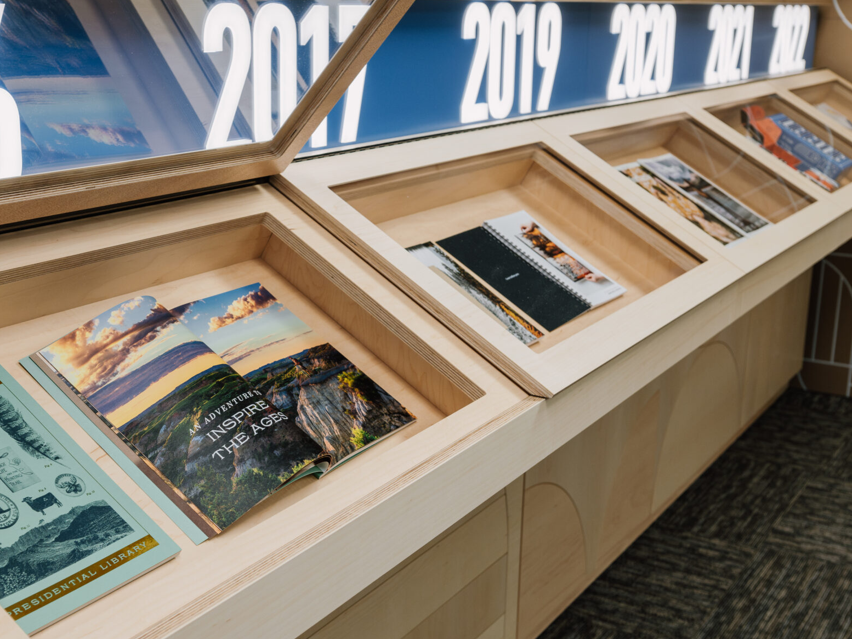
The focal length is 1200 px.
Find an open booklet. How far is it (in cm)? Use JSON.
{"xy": [218, 399], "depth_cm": 103.6}
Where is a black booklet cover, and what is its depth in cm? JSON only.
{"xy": [515, 276], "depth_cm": 141.6}
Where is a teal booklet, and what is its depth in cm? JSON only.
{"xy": [9, 493], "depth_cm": 90.0}
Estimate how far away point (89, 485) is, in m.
0.93
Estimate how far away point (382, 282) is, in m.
1.21
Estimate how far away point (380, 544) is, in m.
0.96
